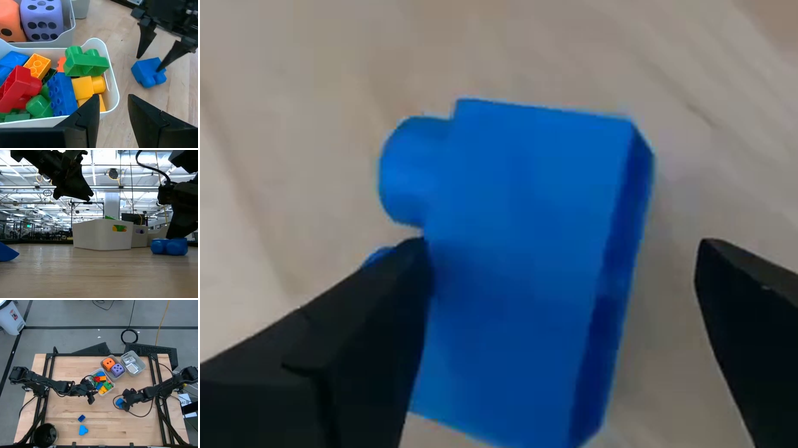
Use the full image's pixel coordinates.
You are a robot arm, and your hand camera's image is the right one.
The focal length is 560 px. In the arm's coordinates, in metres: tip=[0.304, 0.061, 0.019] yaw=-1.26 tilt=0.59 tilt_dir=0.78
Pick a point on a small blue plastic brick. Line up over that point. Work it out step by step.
Small blue plastic brick: pixel (524, 268)
Spot straight below the gripper: (564, 262)
Gap right in the image ≈ -0.006 m
Gap up in the image ≈ -0.001 m
Image right, in the arm's axes = (cos(yaw), sin(yaw)) = (cos(-1.26), sin(-1.26)) = (0.306, -0.952)
Image up, in the arm's axes = (-sin(yaw), cos(yaw)) = (0.952, 0.306)
Move = gap right × image right + gap up × image up = -0.006 × (0.306, -0.952) + (-0.001) × (0.952, 0.306) = (-0.003, 0.005) m
New position = tip + move = (0.304, 0.061) + (-0.003, 0.005) = (0.301, 0.066) m
Distance to move = √((-0.003)² + 0.005²) = 0.006 m
Lined up before the move (within 0.02 m)? 0.006 < 0.02, so yes
